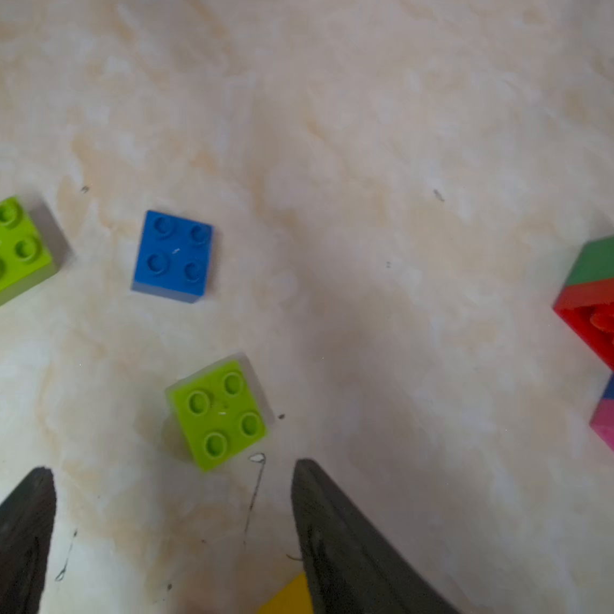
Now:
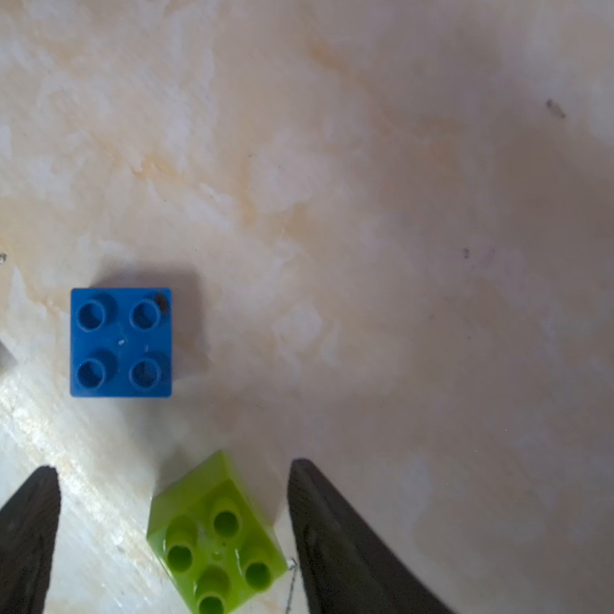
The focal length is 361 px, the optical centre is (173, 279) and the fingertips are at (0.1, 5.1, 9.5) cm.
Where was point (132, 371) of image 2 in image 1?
[183, 268]
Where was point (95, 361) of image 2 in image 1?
[160, 255]
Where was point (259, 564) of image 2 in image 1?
[251, 417]
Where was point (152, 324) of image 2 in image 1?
[202, 240]
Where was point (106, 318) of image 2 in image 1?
[171, 230]
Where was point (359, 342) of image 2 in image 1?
[321, 305]
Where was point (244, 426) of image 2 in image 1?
[240, 345]
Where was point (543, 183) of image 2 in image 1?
[432, 235]
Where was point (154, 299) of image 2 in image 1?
[204, 226]
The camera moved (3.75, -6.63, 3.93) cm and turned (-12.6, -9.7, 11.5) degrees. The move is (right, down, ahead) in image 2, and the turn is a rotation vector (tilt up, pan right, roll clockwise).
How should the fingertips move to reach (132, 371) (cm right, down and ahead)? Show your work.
In image 1: (183, 268)
Lens distortion: small
Without the rotation = (183, 268) rotated by (12.6, 9.7, -11.5) degrees = (235, 178)
Disparity in y = 178 - 371 = -193 px
Pixels from centre = 178 - 279 = -101 px
Depth = (focal length * move down - pixels from centre * move ahead) / disparity = (361 * (-6.63) - (-101) * 3.93) / (-193) = (-2393.43 - (-396.93)) / (-193) = -1996.5 / (-193) = 10.3 cm
Right of the camera = (x - centre x) * depth / focal length = (132 - 173) * 10.3 / 361 = -1.2 cm
Down from the camera = (y - centre y) * depth / focal length = (371 - 279) * 10.3 / 361 = 2.6 cm
Offset = (right, down, depth) - fingertips = (-1.2, 2.6, 10.3) - (0.1, 5.1, 9.5) = (-1.3, -2.5, 0.8) cm
Between the fingers? no
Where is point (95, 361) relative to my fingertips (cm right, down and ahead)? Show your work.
In image 1: (160, 255)
Lens distortion: small
Without the rotation = (160, 255) rotated by (12.6, 9.7, -11.5) degrees = (209, 170)
Disparity in y = 170 - 361 = -191 px
Pixels from centre = 170 - 279 = -109 px
Depth = (focal length * move down - pixels from centre * move ahead) / disparity = (361 * (-6.63) - (-109) * 3.93) / (-191) = (-2393.43 - (-428.37)) / (-191) = -1965.06 / (-191) = 10.3 cm
Right of the camera = (x - centre x) * depth / focal length = (95 - 173) * 10.3 / 361 = -2.2 cm
Down from the camera = (y - centre y) * depth / focal length = (361 - 279) * 10.3 / 361 = 2.3 cm
Offset = (right, down, depth) - fingertips = (-2.2, 2.3, 10.3) - (0.1, 5.1, 9.5) = (-2.3, -2.8, 0.8) cm
Between the fingers? no
